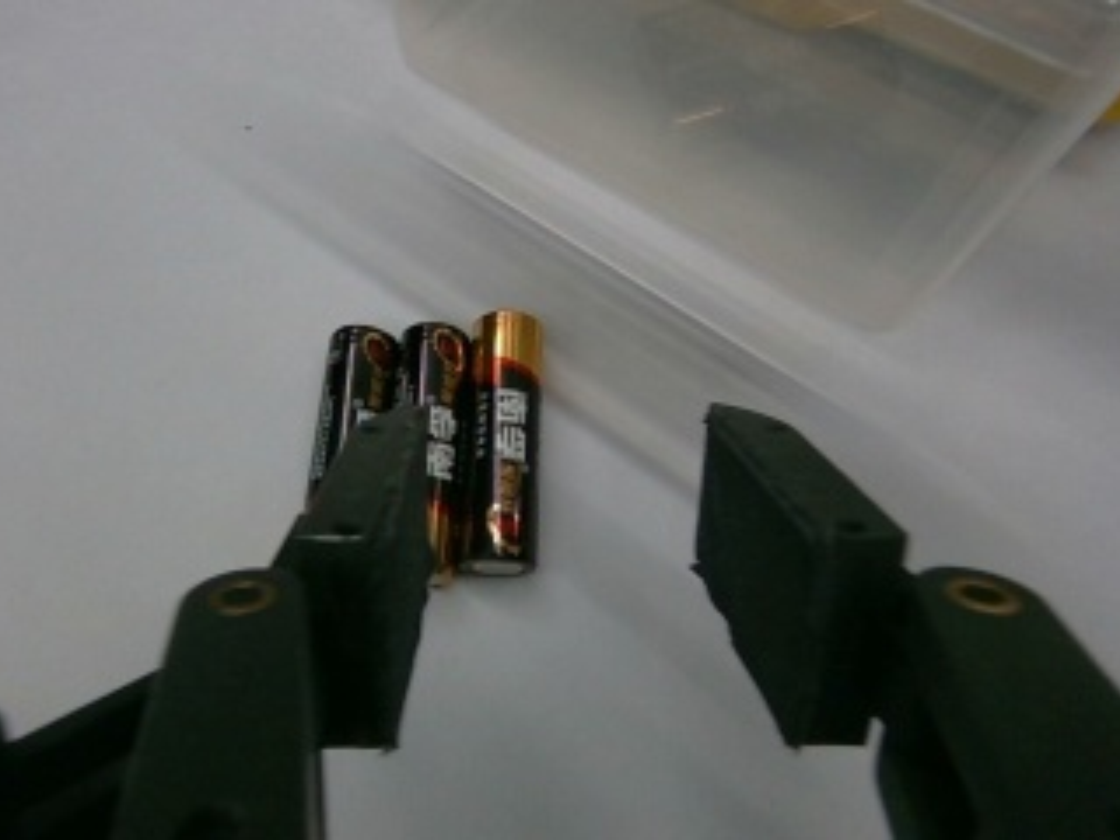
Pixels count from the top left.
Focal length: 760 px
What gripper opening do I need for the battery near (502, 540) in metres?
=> 0.012 meters
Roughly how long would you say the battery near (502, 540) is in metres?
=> 0.052 meters
